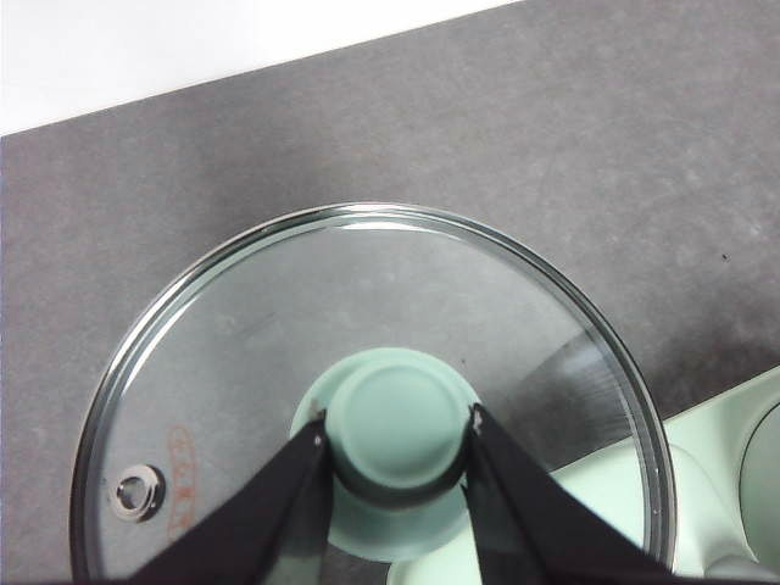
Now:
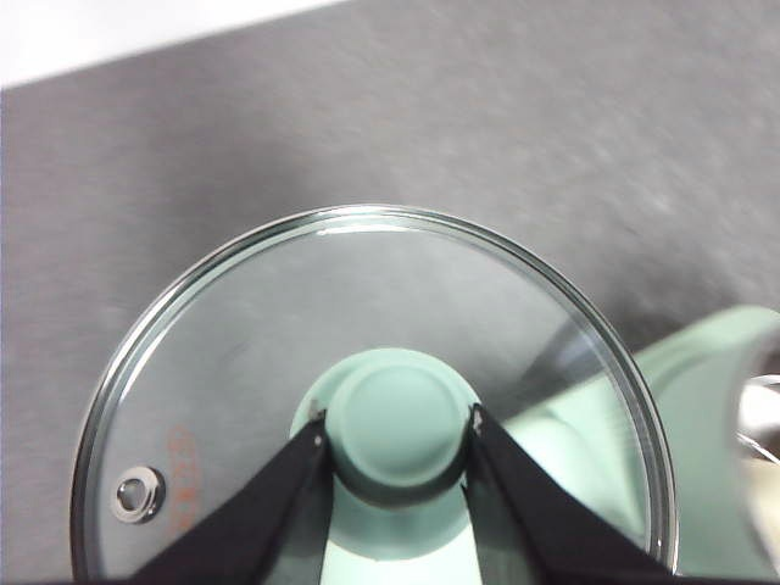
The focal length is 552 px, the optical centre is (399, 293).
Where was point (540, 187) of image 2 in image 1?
[630, 209]
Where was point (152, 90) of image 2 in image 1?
[253, 108]
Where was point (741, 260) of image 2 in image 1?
out of view
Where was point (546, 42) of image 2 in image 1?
[634, 66]
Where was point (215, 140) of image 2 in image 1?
[310, 156]
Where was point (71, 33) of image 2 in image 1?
[180, 52]
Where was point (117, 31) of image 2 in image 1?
[222, 51]
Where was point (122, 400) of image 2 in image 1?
moved
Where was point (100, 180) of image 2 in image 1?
[203, 192]
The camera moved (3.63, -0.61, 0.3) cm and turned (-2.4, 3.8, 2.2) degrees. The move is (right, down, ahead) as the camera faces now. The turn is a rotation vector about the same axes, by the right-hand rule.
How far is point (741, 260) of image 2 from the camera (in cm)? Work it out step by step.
In image 1: out of view, so can't triangulate
Depth by eye ~ 43.5 cm
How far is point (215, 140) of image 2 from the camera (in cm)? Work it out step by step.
In image 1: (310, 156)
Lens distortion: small
With the camera's turn undone = (310, 156) rotated by (2.4, -3.8, -2.2) degrees = (265, 133)
Disparity in x = 265 - 215 = 50 px
Pixels from centre = 265 - 399 = -134 px
Depth = (focal length * move right - pixels from centre * move ahead) / disparity = (552 * 3.63 - (-134) * 0.3) / 50 = (2003.76 - (-40.2)) / 50 = 2043.96 / 50 = 40.9 cm
